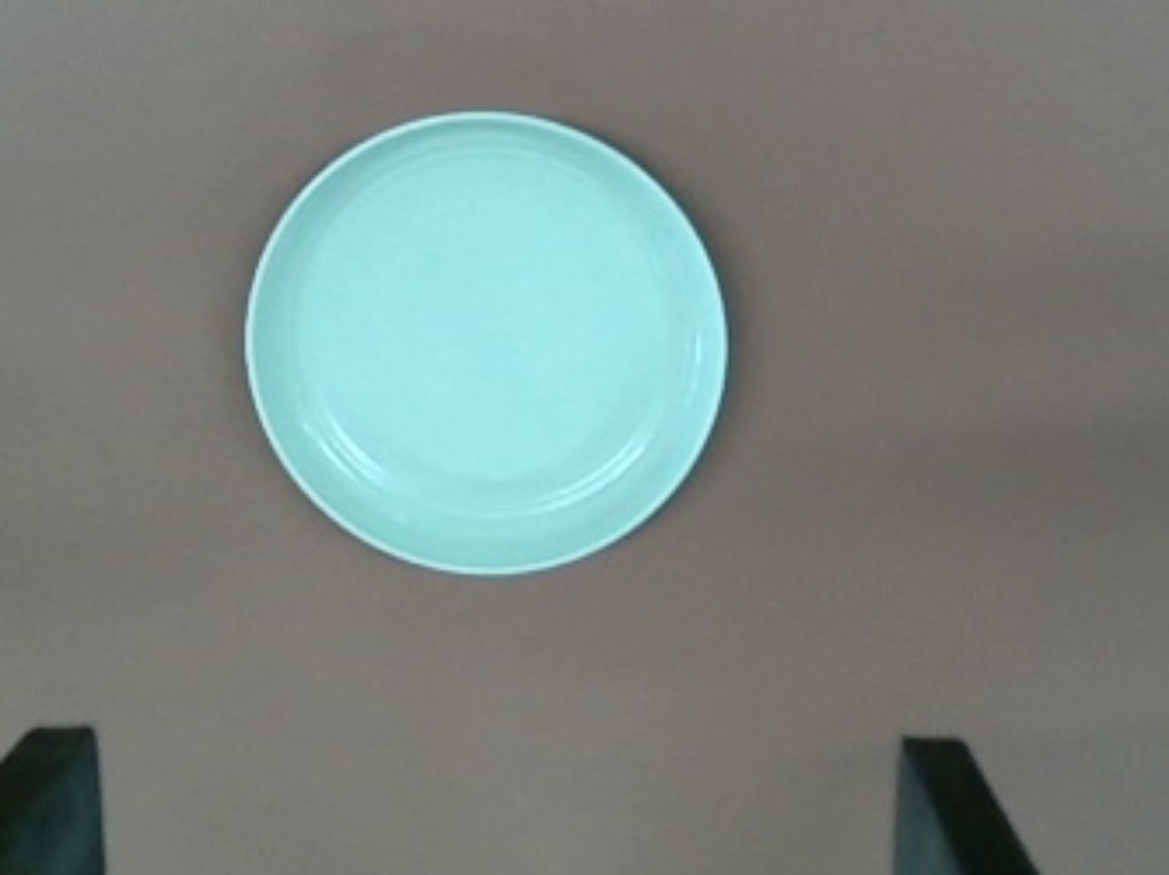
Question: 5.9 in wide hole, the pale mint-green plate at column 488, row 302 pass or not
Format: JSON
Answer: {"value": false}

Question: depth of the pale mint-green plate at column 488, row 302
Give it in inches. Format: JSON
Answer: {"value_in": 22.7}

